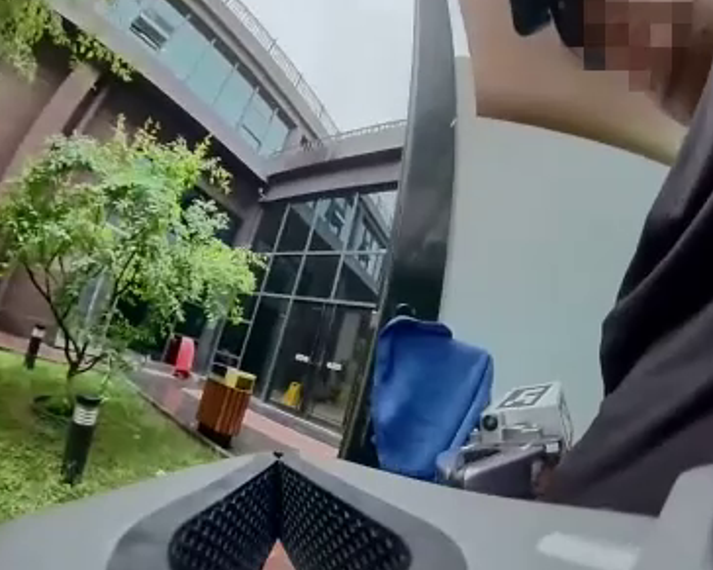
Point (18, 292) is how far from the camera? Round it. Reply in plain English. In camera coordinates, point (18, 292) has a depth of 2.7 meters.
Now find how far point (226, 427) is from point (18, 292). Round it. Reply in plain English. The 3D distance between point (18, 292) and point (226, 427) comes to 4.2 meters.
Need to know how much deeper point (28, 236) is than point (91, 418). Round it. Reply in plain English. Point (28, 236) is farther from the camera than point (91, 418) by 0.2 meters.
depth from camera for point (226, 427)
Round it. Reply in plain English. Point (226, 427) is at a depth of 2.6 meters.
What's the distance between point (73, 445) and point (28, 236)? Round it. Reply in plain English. The distance of point (73, 445) from point (28, 236) is about 1.5 meters.
